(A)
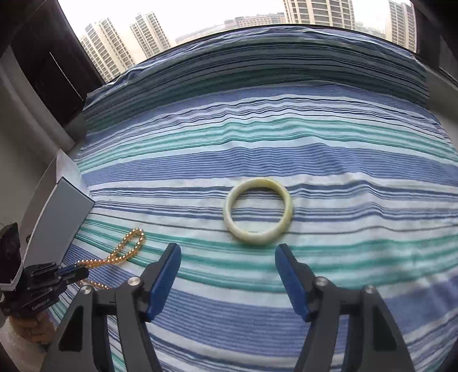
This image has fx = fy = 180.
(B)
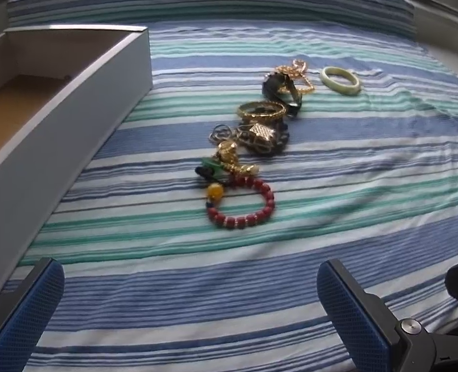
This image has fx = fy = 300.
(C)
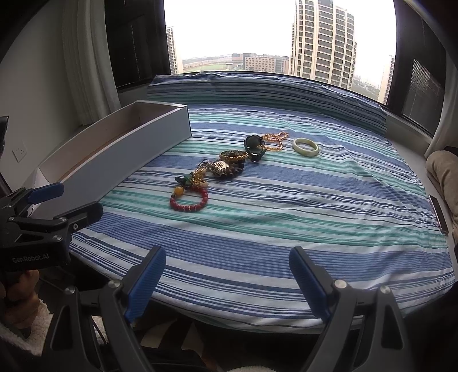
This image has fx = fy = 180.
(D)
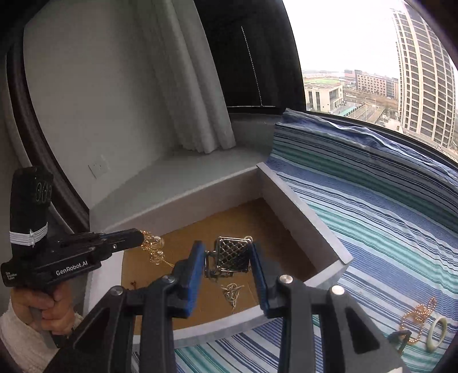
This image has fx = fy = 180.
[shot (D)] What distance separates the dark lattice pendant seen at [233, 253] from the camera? Approximately 4.8 inches.
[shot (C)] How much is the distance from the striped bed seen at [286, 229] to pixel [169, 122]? Roughly 14.7 inches.
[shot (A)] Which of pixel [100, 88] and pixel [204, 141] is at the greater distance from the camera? pixel [100, 88]
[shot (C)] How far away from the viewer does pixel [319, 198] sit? Roughly 12.6 inches.
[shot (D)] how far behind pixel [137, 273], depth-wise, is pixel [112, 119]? It's 12.1 inches farther away.
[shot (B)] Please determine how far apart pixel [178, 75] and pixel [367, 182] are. Estimated: 13.2 inches.
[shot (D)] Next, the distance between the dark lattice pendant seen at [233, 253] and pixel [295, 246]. About 10.7 inches.
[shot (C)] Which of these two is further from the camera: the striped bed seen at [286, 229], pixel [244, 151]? Pixel [244, 151] is the farther one.
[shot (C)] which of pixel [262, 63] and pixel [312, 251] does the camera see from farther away Pixel [262, 63] is more distant.
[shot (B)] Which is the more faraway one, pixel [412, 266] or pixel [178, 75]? pixel [178, 75]
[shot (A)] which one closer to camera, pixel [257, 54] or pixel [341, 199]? Pixel [341, 199], it seems.
